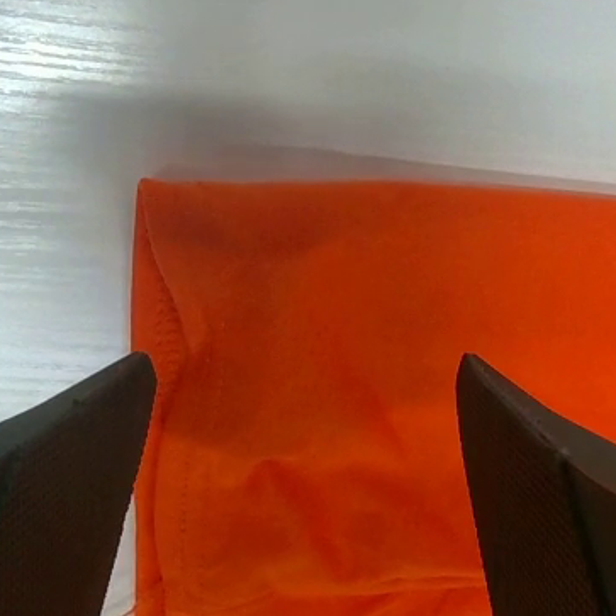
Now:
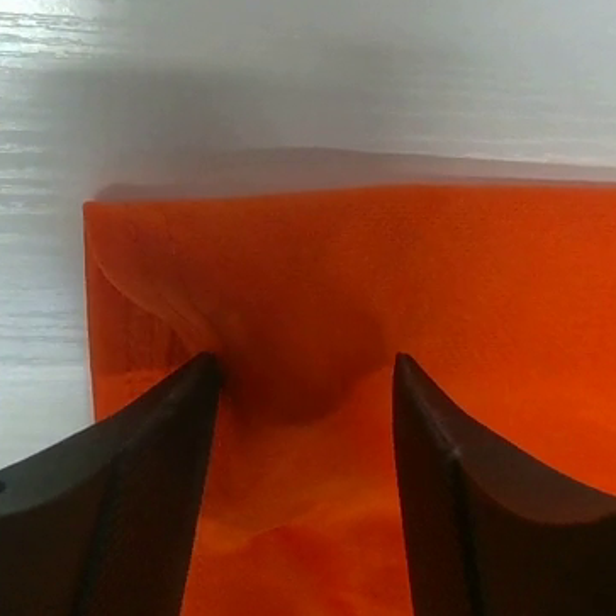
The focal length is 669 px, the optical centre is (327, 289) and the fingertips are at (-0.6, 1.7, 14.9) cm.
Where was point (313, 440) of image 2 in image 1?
[312, 393]
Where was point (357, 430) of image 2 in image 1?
[354, 386]
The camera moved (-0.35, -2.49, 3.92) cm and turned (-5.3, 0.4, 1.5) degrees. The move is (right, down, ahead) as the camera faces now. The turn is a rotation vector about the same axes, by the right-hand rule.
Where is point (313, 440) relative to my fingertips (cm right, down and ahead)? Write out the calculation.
Same point in image 1: (312, 393)
Lens distortion: small
With the camera's turn undone = (312, 393) rotated by (5.3, -0.4, -1.5) degrees = (309, 331)
Disparity in y = 331 − 440 = -109 px
Pixels from centre = 331 − 289 = 42 px
Depth = (focal length × move down − pixels from centre × move ahead) / disparity = (669 × (-2.49) − 42 × 3.92) / (-109) = (-1665.81 − 164.64) / (-109) = -1830.45 / (-109) = 16.8 cm
Right of the camera = (x − centre x) × depth / focal length = (313 − 327) × 16.8 / 669 = -0.4 cm
Down from the camera = (y − centre y) × depth / focal length = (440 − 289) × 16.8 / 669 = 3.8 cm
Offset = (right, down, depth) − fingertips = (-0.4, 3.8, 16.8) − (-0.6, 1.7, 14.9) = (0.2, 2.1, 1.9) cm
Between the fingers? no
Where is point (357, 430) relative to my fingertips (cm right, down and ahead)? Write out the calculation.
Same point in image 1: (354, 386)
Lens distortion: small
With the camera's turn undone = (354, 386) rotated by (5.3, -0.4, -1.5) degrees = (351, 323)
Disparity in y = 323 − 430 = -107 px
Pixels from centre = 323 − 289 = 34 px
Depth = (focal length × move down − pixels from centre × move ahead) / disparity = (669 × (-2.49) − 34 × 3.92) / (-107) = (-1665.81 − 133.28) / (-107) = -1799.09 / (-107) = 16.8 cm
Right of the camera = (x − centre x) × depth / focal length = (357 − 327) × 16.8 / 669 = 0.8 cm
Down from the camera = (y − centre y) × depth / focal length = (430 − 289) × 16.8 / 669 = 3.5 cm
Offset = (right, down, depth) − fingertips = (0.8, 3.5, 16.8) − (-0.6, 1.7, 14.9) = (1.4, 1.8, 1.9) cm
Between the fingers? no
